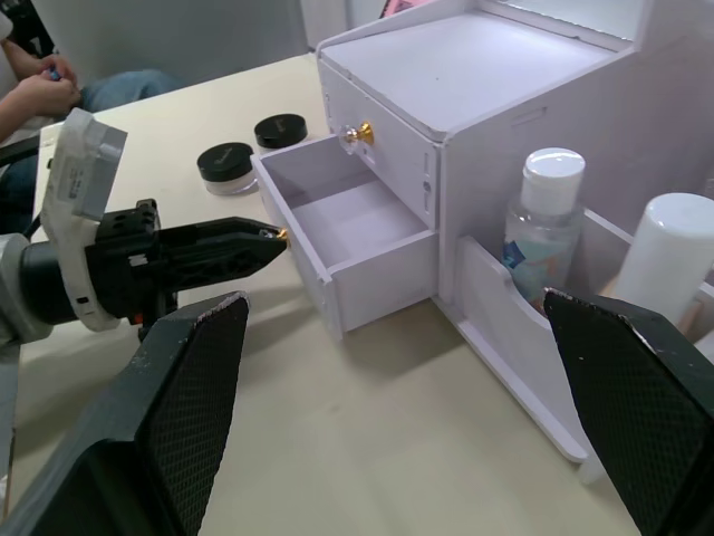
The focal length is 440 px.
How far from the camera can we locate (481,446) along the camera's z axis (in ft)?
0.737

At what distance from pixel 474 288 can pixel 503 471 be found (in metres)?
0.093

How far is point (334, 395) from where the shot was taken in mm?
255

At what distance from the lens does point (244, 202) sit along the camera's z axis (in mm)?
409

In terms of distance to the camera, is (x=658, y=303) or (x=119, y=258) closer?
(x=658, y=303)

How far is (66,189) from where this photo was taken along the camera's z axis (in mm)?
215

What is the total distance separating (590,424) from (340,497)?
163 millimetres

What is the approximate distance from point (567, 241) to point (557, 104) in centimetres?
7.7

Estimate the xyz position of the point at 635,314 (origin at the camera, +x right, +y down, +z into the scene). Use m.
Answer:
(0.049, 0.008, 0.077)

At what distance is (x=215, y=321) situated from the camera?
82 millimetres

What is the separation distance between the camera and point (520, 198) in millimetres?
204

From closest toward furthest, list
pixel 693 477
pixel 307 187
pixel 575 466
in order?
1. pixel 693 477
2. pixel 575 466
3. pixel 307 187

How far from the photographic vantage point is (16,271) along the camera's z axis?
0.242 metres

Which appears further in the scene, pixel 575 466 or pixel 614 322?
pixel 575 466

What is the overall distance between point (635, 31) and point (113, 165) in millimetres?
279

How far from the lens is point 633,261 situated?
0.168m

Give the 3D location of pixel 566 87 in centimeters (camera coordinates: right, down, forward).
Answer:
(10.5, -9.0, 21.9)

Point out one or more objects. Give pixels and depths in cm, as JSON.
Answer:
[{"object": "seated person", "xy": [34, 78], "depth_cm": 95.5}]
